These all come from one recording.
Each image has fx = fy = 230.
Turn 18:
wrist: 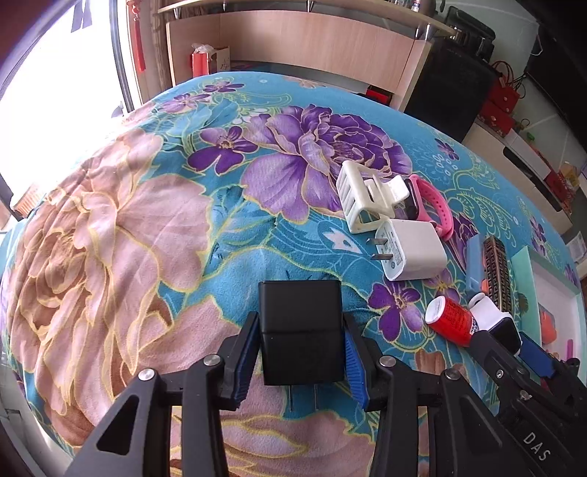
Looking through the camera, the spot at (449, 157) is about 9.8 in away.
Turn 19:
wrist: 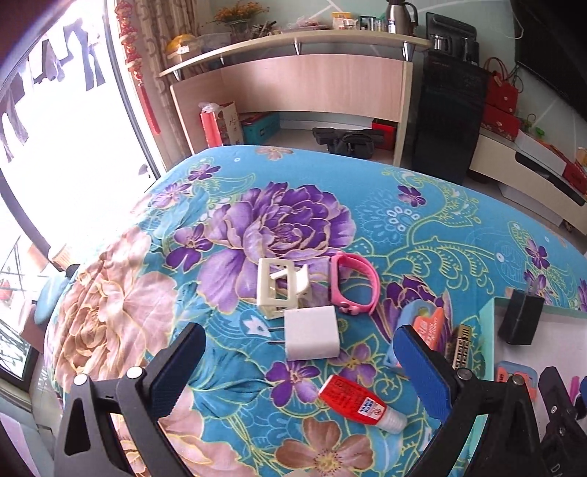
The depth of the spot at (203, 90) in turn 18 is 10.3 in.
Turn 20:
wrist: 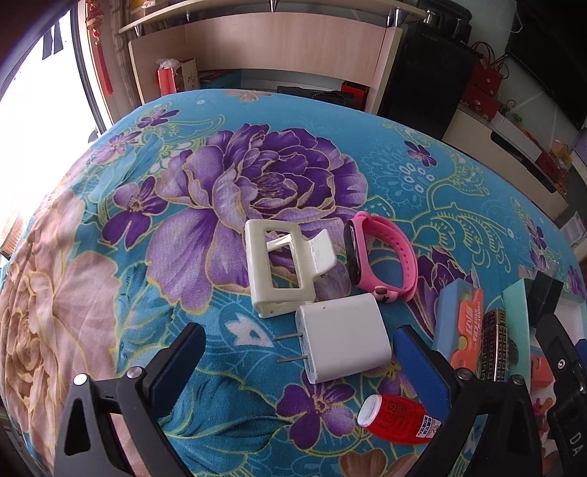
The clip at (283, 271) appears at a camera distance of 5.7 in.
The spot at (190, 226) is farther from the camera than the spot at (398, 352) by 2.0 in.
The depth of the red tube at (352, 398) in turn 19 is 5.5 in.
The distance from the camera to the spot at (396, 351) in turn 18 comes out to 4.8 in.
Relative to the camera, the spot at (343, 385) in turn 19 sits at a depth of 5.8 in.
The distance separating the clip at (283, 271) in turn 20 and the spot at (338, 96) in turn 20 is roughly 36.4 in.
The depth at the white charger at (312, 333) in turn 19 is 6.6 in.
